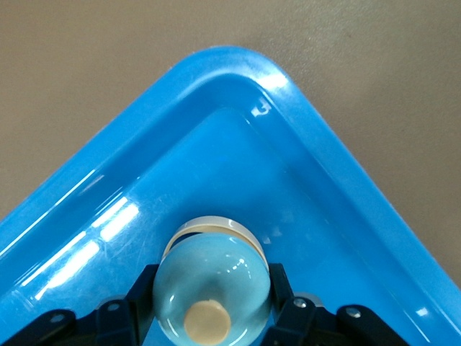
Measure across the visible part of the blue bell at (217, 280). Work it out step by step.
Real size ≈ 5.5 cm
Opposite edges: (154, 280), (270, 280)
Apparent size = 270 − 154 = 116 px
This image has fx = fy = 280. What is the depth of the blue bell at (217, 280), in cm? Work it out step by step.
Distance from the camera = focal length × real size / apparent size = 280 × 5.5 / 116 = 13.3 cm
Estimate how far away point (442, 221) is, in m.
0.167
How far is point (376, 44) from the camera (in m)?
0.156
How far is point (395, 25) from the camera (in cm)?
15.5
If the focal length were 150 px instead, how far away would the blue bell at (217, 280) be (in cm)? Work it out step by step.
Distance from the camera = focal length × real size / apparent size = 150 × 5.5 / 116 = 7.1 cm
